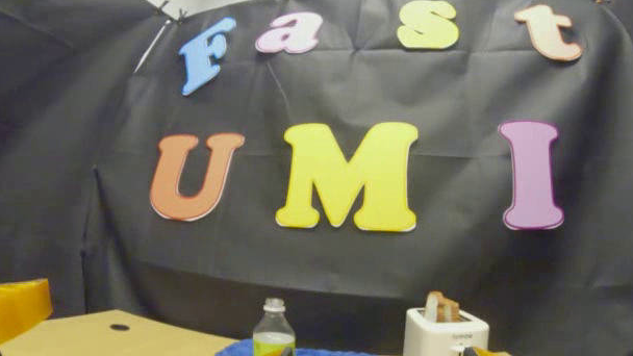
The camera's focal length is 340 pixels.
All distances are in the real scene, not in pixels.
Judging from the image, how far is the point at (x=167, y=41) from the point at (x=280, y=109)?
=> 0.91 m
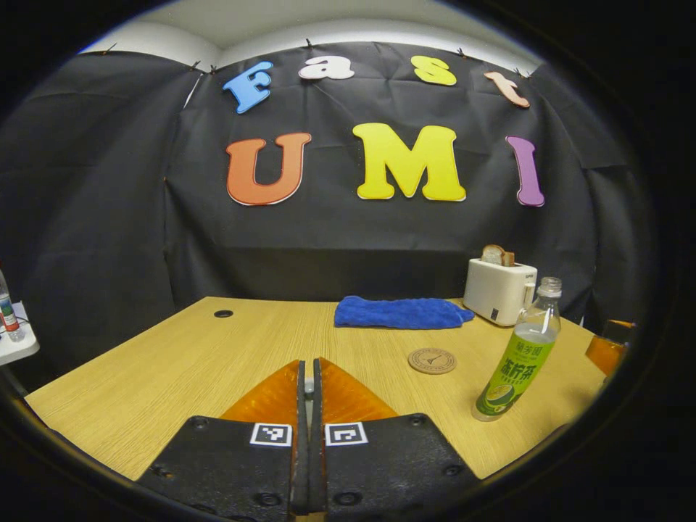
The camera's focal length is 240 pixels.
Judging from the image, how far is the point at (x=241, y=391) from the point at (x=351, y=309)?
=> 0.35 m
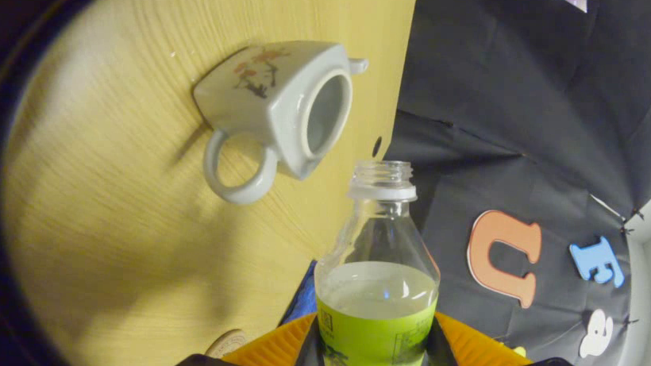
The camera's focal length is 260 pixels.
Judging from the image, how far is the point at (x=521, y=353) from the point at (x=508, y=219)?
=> 0.50 m
